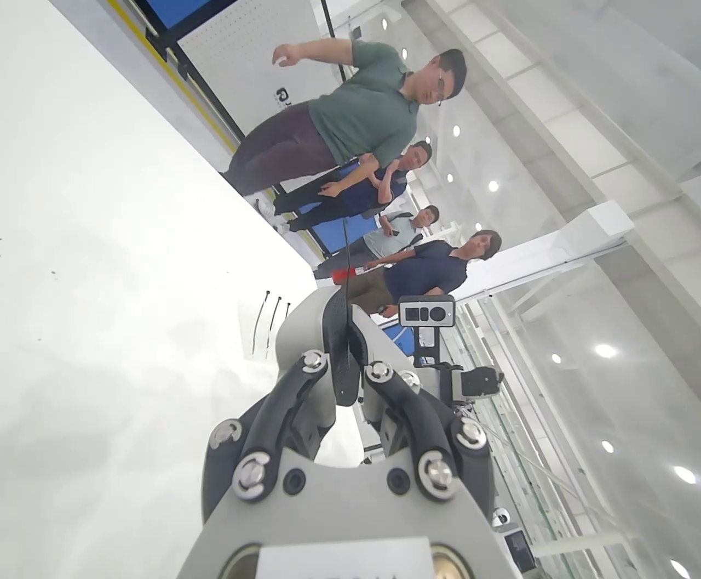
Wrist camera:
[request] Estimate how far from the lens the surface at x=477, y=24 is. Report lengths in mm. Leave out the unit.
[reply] 2915
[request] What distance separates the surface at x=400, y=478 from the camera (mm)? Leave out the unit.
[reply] 61
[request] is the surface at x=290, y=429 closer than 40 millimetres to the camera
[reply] no
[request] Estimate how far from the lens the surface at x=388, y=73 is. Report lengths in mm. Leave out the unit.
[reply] 1209
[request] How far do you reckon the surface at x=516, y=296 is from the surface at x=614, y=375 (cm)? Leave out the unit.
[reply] 150.5
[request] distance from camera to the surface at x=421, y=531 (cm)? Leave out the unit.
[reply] 4.9
